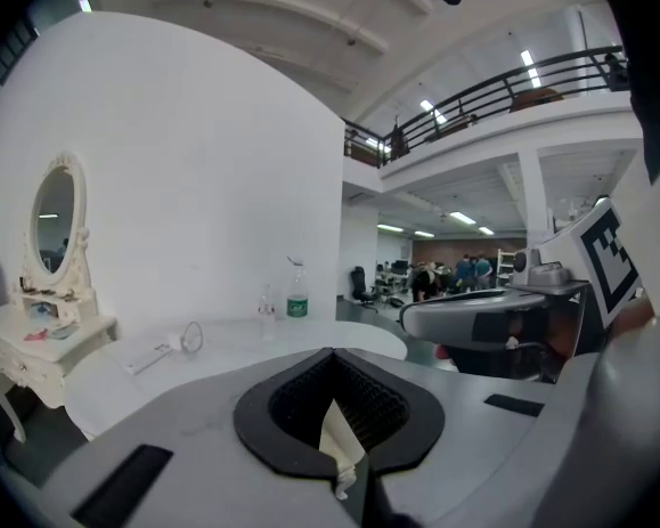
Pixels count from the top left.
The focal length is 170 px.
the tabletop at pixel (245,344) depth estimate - 57.8 cm
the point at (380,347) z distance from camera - 62.6 cm
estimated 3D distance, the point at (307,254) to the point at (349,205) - 354.3 cm
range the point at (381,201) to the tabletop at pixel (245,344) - 388.6 cm
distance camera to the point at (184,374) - 34.9 cm
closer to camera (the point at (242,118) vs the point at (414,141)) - The point at (242,118)
